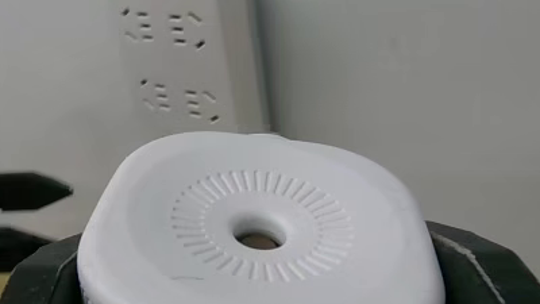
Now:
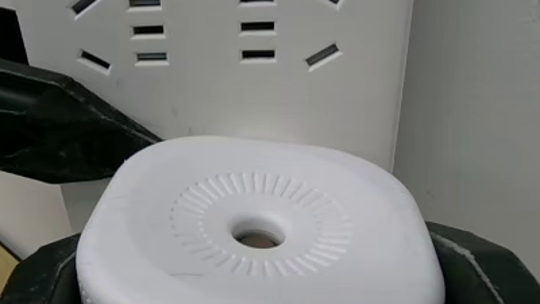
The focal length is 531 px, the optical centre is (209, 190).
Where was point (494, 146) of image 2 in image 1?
[353, 138]
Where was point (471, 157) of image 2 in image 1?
[345, 146]
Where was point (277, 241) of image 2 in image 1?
moved
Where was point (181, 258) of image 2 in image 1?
moved
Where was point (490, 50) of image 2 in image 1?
[334, 91]
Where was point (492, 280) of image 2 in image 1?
on the gripper
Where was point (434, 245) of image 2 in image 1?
on the gripper
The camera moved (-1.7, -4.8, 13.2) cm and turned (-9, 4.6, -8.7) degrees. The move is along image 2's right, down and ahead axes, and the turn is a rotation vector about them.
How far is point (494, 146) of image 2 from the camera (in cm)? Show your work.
Match in image 1: (353, 138)
Lens distortion: small
Without the rotation = (353, 138) rotated by (9, -4.6, 8.7) degrees = (324, 73)
Parallax in x = 324 − 494 = -170 px
Pixels from centre = 324 − 209 = 115 px
Depth = (focal length × move right − pixels from centre × move ahead) / parallax = (531 × (-1.7) − 115 × 13.2) / (-170) = (-902.7 − 1518) / (-170) = -2420.7 / (-170) = 14.2 cm
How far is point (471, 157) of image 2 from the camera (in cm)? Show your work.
Match in image 1: (345, 146)
Lens distortion: small
Without the rotation = (345, 146) rotated by (9, -4.6, 8.7) degrees = (314, 80)
Parallax in x = 314 − 471 = -157 px
Pixels from centre = 314 − 209 = 105 px
Depth = (focal length × move right − pixels from centre × move ahead) / parallax = (531 × (-1.7) − 105 × 13.2) / (-157) = (-902.7 − 1386) / (-157) = -2288.7 / (-157) = 14.6 cm
